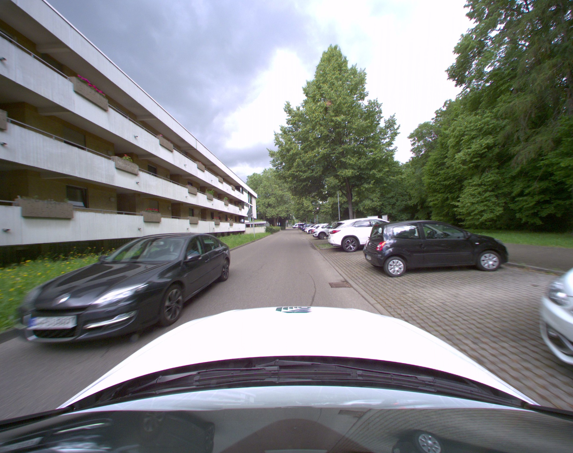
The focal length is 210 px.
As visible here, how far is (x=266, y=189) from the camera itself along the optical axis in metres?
72.9

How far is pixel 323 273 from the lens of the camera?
692 cm

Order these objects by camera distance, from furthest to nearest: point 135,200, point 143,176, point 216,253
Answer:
point 135,200 > point 143,176 > point 216,253

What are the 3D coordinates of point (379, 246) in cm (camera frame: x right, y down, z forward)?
(248, 59, 598)

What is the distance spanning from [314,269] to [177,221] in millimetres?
13583

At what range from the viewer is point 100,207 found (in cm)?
1186

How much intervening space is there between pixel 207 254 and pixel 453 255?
6.28 meters

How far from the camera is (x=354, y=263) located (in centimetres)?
806

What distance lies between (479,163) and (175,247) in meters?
20.3

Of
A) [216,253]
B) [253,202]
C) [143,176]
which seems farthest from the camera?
[253,202]

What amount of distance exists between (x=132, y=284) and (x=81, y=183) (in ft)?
38.7

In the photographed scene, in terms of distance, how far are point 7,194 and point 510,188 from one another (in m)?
28.1

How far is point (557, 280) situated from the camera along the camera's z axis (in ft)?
6.87

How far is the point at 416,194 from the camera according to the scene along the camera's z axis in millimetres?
34693

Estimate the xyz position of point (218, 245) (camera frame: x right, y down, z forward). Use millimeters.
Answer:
(-2003, 567, 5991)

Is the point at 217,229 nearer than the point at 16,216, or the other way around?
the point at 16,216

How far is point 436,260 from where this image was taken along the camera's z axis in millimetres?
5667

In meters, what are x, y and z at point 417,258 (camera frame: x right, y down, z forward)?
(3.37, 0.87, 5.70)

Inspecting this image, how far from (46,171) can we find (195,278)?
399 inches

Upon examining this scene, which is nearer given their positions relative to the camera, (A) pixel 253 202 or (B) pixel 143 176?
(B) pixel 143 176

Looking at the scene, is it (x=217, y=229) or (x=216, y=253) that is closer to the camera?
(x=216, y=253)

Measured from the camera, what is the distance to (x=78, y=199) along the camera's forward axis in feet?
36.1

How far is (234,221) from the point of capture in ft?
126
